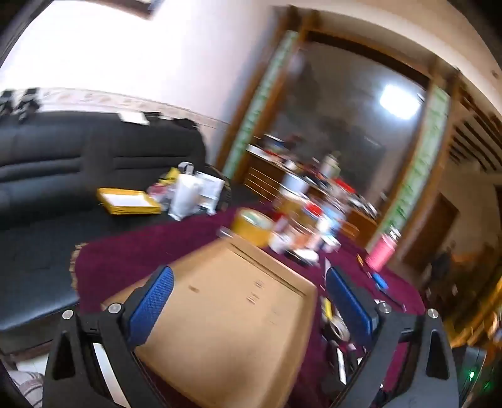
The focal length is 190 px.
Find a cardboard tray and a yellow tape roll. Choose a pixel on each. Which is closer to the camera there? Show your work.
Cardboard tray: pixel (227, 340), depth ~ 21.0 cm
Yellow tape roll: pixel (250, 224), depth ~ 46.4 cm
Depths: 21.0 < 46.4
Closer: cardboard tray
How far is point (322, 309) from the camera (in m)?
0.345
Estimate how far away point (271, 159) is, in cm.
155.1
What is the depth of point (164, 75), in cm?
105.4
